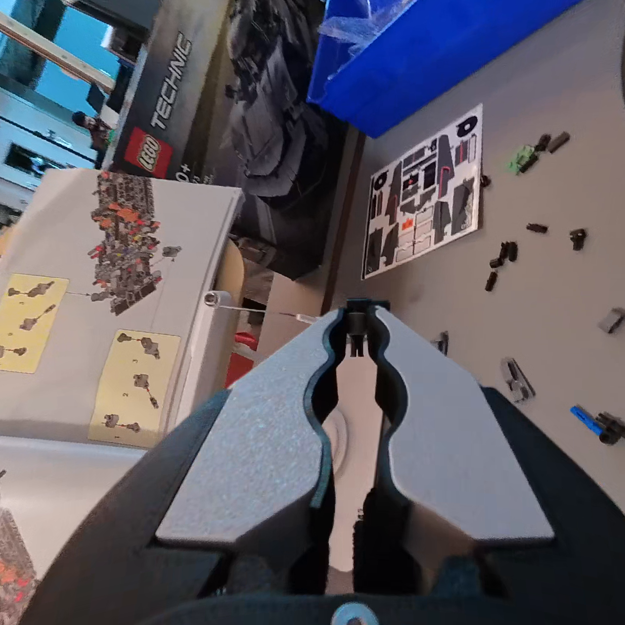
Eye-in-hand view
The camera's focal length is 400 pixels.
hey which is further back, the black pin at [357, 330] or the spot at pixel [30, 382]
The spot at pixel [30, 382]
How far away from the viewer does the spot at pixel [275, 185] sit?
Around 21.2 inches
Let me know the depth of the sticker sheet at [423, 191].
Around 17.3 inches
What depth does the camera see the spot at pixel [212, 250] at?
Around 14.4 inches
8 inches — is the spot at pixel [536, 140] closer than that to the camera? (Y/N)
N
How far apart are the spot at pixel [330, 195] and the sticker sheet at [423, 191] in real space, point to point?
Around 7.1 inches
